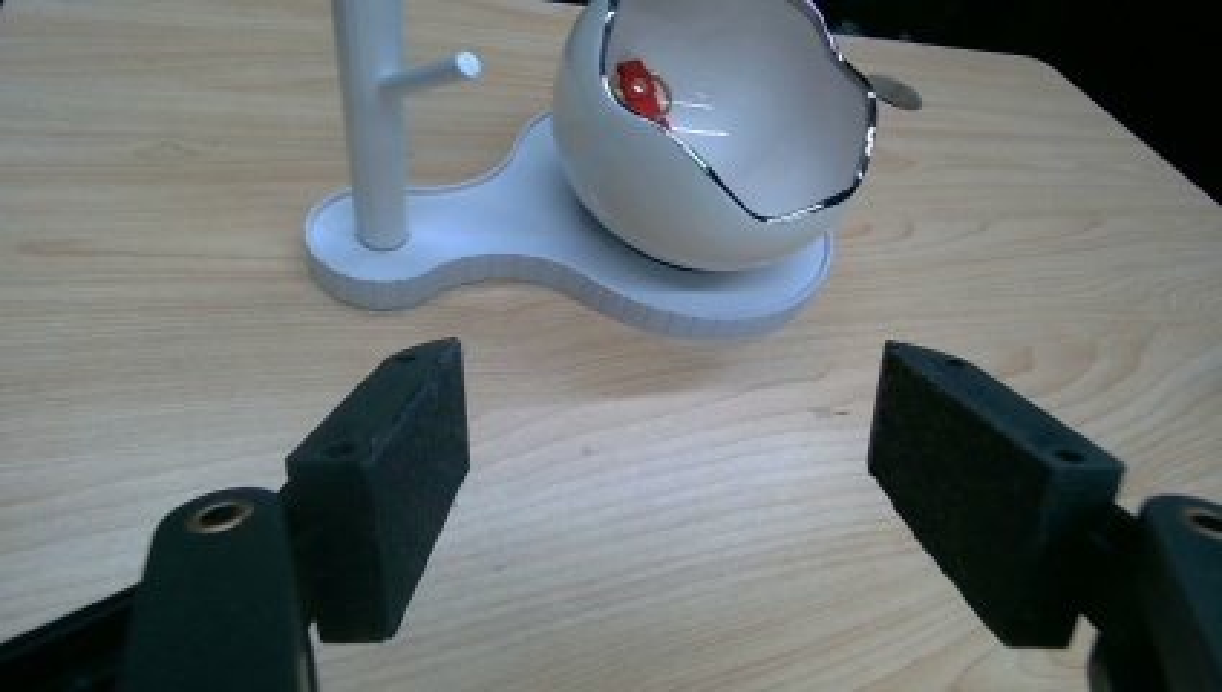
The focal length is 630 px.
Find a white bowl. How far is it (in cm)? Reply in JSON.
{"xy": [716, 180], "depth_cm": 21.3}
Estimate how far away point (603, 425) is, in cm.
24.0
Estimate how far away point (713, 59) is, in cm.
29.8
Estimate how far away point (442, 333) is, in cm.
24.8
